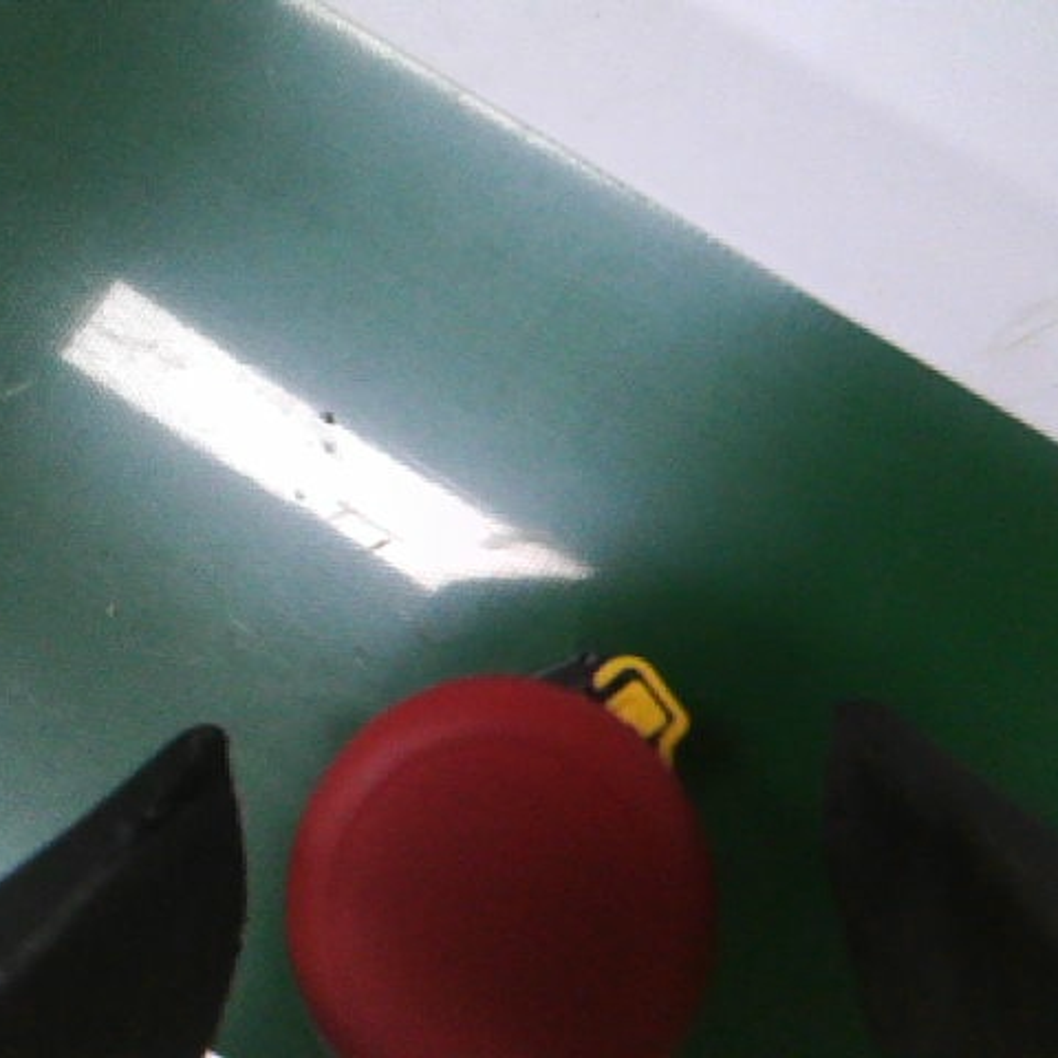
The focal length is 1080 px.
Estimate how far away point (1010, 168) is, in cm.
25.2
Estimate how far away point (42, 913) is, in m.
0.078
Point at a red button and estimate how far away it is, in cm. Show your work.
Position in the image: (501, 893)
Edges: (292, 867), (708, 867)
Span in the image = 708 − 292 = 416 px
Physical span ≈ 4.2 cm
Depth = focal length × physical span / span in the image = 1080 × 4.2 / 416 = 10.9 cm
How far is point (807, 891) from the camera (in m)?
0.166
